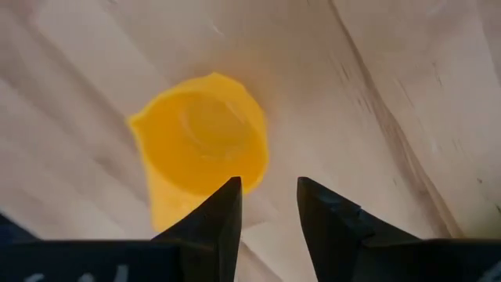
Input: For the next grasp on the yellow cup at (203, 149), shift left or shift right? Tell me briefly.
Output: Left!
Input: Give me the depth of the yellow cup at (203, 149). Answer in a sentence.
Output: I'd say 0.155 metres.
